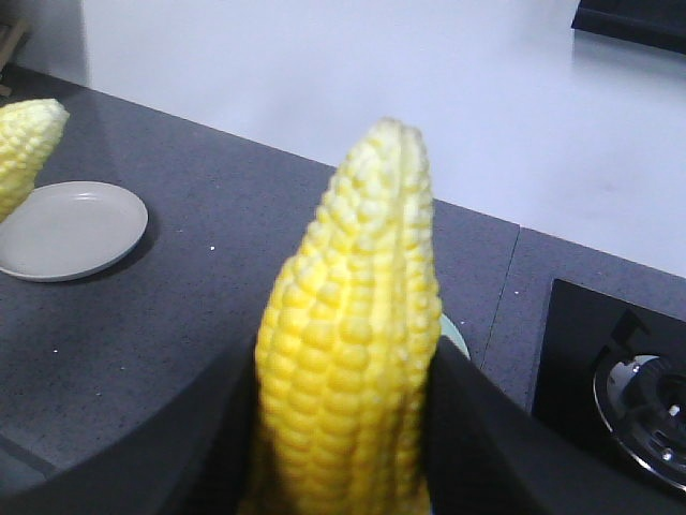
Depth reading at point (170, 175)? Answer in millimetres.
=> approximately 862 millimetres
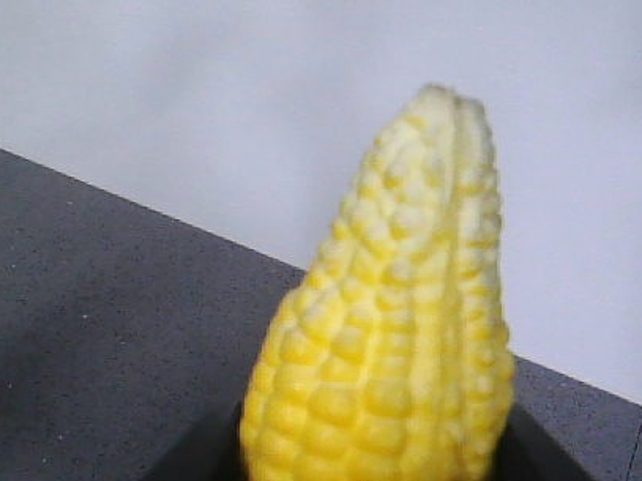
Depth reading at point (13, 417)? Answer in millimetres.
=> approximately 604 millimetres
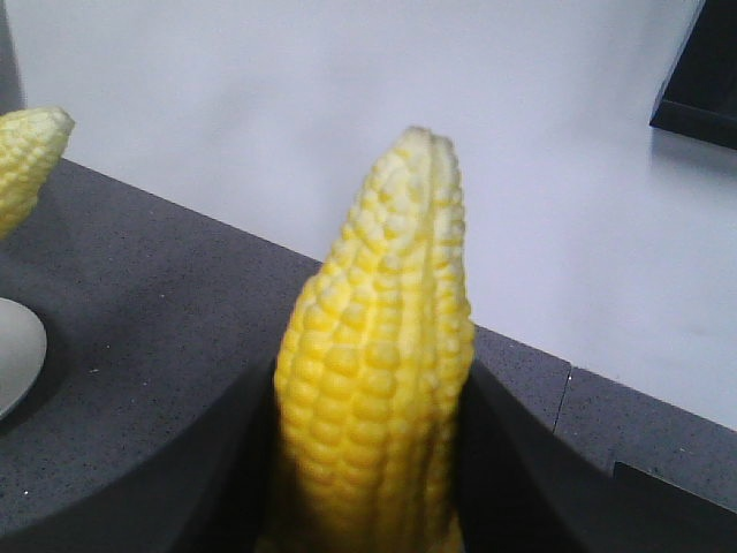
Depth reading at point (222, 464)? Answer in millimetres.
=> approximately 76 millimetres
